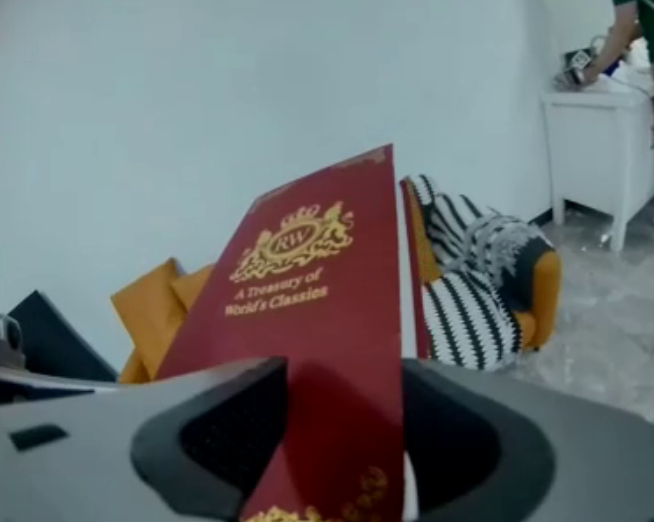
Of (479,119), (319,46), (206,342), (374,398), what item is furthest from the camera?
(479,119)

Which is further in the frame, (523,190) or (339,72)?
(523,190)

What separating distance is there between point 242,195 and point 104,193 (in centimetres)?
64.8

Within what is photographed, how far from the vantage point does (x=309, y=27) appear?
0.784 meters

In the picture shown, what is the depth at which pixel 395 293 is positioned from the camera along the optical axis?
0.121 meters

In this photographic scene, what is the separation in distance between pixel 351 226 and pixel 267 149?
952 millimetres

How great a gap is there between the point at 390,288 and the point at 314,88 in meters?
1.026

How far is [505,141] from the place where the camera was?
3.456 feet

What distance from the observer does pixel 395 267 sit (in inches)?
5.03

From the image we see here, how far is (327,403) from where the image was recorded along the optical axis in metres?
0.110

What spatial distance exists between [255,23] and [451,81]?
85.0cm

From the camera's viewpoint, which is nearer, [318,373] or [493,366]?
[318,373]

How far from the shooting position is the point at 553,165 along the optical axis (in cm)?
110.0

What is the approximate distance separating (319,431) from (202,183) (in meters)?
1.095

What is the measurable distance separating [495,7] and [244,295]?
1553 millimetres

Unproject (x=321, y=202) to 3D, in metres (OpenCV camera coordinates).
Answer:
(-0.004, -0.042, 0.186)

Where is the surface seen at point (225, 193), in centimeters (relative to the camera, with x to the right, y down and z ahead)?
(-41.9, -26.9, 102.7)

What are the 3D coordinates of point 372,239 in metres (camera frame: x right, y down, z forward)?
(0.025, -0.012, 0.142)

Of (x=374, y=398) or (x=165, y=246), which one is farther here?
(x=165, y=246)

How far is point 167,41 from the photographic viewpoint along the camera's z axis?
739mm

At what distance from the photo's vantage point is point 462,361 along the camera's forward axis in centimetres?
66.6

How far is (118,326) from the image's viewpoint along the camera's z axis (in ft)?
4.060

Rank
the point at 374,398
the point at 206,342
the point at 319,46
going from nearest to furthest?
the point at 374,398
the point at 206,342
the point at 319,46
